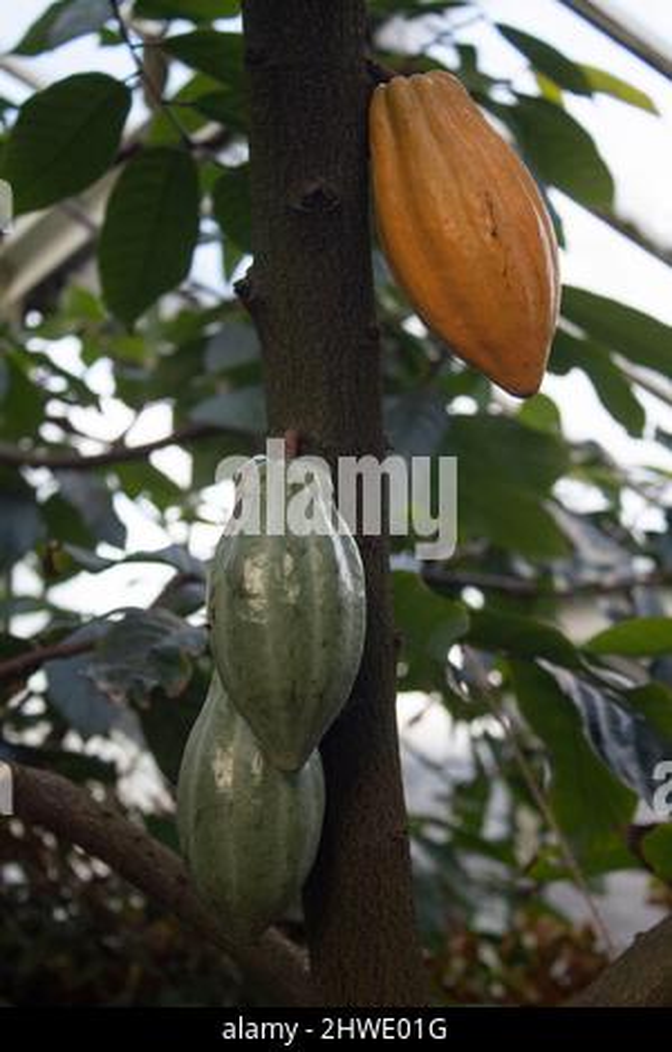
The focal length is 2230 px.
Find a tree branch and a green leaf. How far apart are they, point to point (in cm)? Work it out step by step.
Tree branch: at (153, 876), depth ≈ 132.9 cm
Green leaf: at (572, 768), depth ≈ 159.0 cm
Offset in the image plane ≈ 27.9 cm
Depth offset = 159.0 - 132.9 = 26.1 cm
Total distance = √(offset in the image plane² + depth offset²) = √(27.9² + 26.1²) = 38.2 cm
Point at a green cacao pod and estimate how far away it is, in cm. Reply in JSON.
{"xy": [287, 621], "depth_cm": 111.6}
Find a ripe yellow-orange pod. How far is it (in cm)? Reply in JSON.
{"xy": [464, 229], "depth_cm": 119.4}
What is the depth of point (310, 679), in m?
1.109
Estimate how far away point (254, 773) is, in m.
1.164
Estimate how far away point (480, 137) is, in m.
1.236
